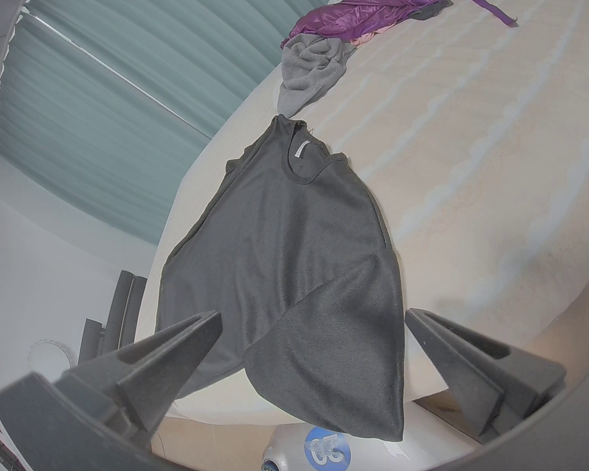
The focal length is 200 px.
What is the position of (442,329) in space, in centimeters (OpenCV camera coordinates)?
(5.7, 3.9, 6.5)

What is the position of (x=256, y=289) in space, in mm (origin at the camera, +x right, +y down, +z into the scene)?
(-48, 68, 250)

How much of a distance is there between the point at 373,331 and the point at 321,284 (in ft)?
0.21

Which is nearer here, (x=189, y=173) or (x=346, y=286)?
(x=346, y=286)

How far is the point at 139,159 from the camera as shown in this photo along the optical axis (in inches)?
60.32

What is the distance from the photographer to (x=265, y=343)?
202mm

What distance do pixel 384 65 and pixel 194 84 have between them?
5.086 ft

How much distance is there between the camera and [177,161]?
164.3cm

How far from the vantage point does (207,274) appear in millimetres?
369

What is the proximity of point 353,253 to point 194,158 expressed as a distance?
189.9cm

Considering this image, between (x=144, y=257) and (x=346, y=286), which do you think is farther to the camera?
(x=144, y=257)

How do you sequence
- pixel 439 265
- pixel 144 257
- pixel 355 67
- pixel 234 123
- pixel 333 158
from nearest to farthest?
pixel 439 265 → pixel 333 158 → pixel 355 67 → pixel 234 123 → pixel 144 257

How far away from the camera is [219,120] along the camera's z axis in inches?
56.56

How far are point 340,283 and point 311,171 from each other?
0.16 meters

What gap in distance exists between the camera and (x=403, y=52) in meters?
0.22

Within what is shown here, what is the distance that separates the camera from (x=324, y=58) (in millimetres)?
309

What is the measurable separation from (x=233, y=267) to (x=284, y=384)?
190 millimetres

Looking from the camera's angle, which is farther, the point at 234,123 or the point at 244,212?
the point at 234,123

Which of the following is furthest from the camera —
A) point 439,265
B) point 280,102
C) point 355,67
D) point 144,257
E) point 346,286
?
point 144,257

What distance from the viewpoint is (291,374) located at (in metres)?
0.17

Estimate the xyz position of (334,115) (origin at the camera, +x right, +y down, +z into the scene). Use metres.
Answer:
(0.062, -0.192, 0.285)

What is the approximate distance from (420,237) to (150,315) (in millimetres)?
807

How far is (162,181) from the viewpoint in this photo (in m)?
1.77
